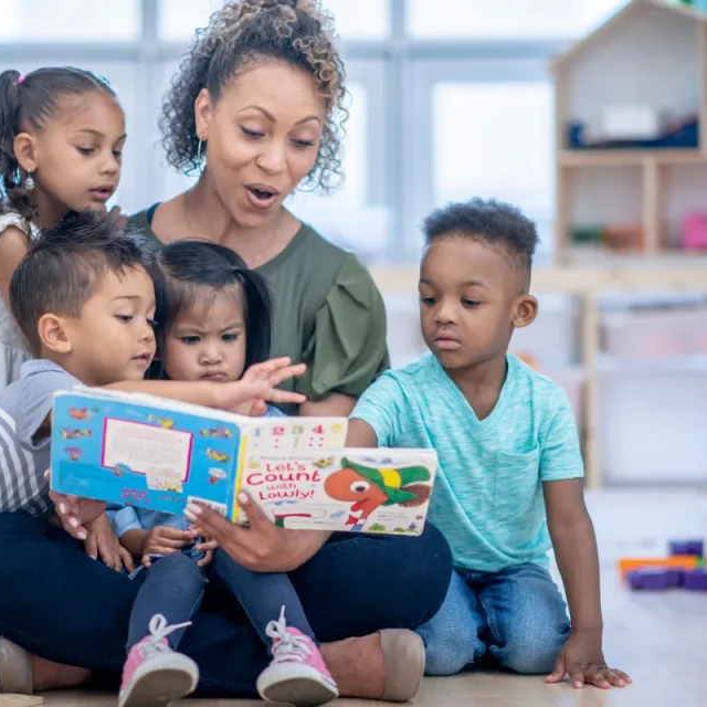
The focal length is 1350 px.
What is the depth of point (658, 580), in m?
2.80
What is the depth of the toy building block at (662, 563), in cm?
296.5
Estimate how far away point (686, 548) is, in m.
3.10
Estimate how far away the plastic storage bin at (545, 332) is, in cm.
434.8
